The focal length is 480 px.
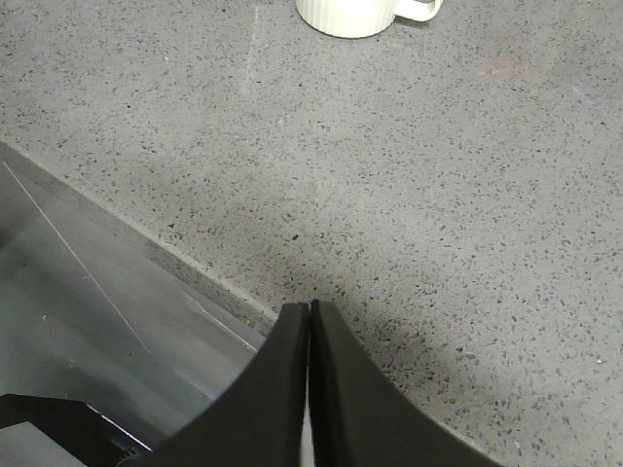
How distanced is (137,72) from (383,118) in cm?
16.0

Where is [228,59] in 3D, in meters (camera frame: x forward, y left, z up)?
(0.323, 0.054, 0.109)

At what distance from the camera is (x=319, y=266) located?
24.7 cm

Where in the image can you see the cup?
[350,15]

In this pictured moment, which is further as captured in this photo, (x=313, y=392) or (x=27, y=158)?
(x=27, y=158)

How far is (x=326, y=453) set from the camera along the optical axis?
7.3 cm

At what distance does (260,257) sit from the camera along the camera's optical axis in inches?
9.75

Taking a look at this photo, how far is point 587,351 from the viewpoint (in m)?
0.233

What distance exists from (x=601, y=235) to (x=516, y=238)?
0.049m

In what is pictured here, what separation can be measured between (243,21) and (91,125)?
0.132 m

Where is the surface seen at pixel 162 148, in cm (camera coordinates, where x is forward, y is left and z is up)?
(28.1, 8.5, 4.3)

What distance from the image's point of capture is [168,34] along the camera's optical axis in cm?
33.0

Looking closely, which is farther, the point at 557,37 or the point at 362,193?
the point at 557,37

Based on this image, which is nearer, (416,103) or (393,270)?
(393,270)

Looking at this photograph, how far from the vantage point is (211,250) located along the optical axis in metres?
0.248

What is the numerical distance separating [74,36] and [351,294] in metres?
0.253

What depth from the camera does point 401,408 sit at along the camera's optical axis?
7.1cm

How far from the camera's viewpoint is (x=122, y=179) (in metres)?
0.268
